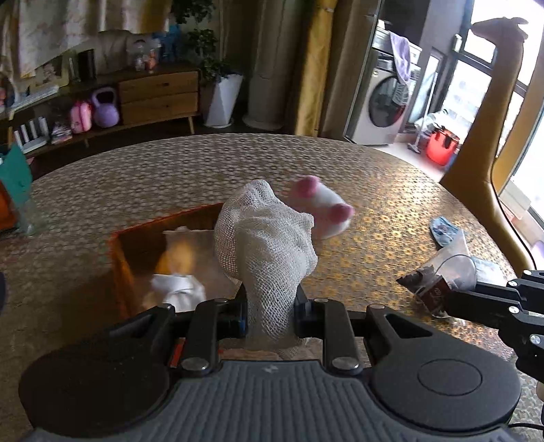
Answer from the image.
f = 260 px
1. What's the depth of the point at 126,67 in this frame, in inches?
51.8 inches
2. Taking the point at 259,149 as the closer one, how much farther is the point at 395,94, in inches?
43.2 inches
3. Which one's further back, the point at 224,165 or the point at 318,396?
the point at 224,165
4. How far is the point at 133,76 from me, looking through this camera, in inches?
47.2 inches
